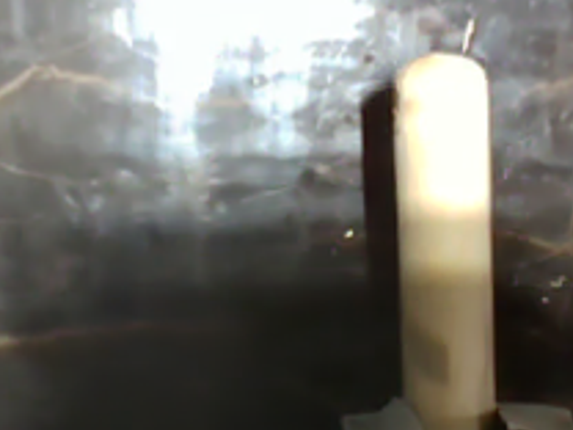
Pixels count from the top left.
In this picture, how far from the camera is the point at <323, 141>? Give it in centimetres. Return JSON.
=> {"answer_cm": 23}
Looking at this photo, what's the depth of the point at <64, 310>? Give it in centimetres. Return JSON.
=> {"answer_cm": 23}
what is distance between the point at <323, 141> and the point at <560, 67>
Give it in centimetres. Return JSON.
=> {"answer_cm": 5}
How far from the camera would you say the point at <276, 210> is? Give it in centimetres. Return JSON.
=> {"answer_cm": 23}
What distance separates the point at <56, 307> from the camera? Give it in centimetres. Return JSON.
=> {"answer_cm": 23}
